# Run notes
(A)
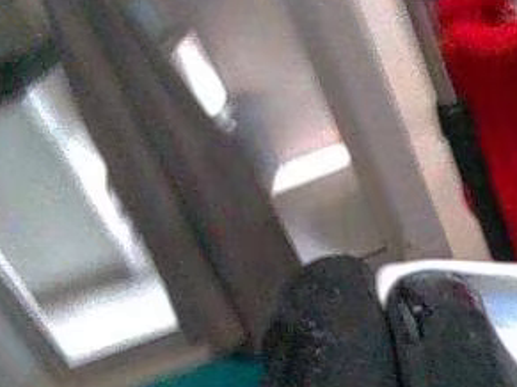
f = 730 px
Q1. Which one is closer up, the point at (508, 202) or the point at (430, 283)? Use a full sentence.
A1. Between the point at (508, 202) and the point at (430, 283), the one closer to the camera is the point at (430, 283).

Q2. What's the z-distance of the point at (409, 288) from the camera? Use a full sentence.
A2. The picture puts the point at (409, 288) at a depth of 0.085 meters.

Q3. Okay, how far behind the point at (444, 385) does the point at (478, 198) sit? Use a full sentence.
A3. With the point at (444, 385) set to zero depth, the point at (478, 198) sits at 0.486 meters.

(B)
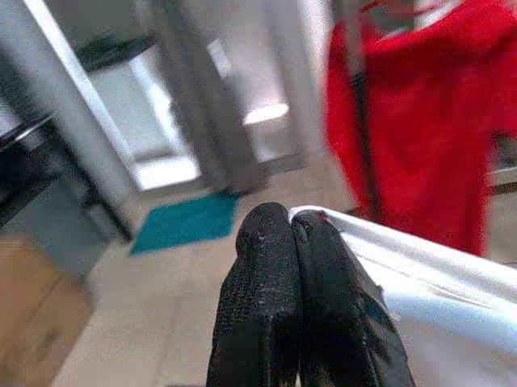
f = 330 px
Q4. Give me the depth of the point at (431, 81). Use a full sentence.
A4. The camera sees the point at (431, 81) at a depth of 0.438 meters.

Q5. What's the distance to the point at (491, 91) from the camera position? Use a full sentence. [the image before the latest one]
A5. The distance from the camera to the point at (491, 91) comes out to 0.508 meters.

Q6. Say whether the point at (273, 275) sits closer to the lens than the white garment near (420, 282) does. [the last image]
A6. Yes

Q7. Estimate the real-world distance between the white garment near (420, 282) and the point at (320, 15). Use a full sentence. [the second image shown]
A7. Going straight from the white garment near (420, 282) to the point at (320, 15) covers 0.915 meters.

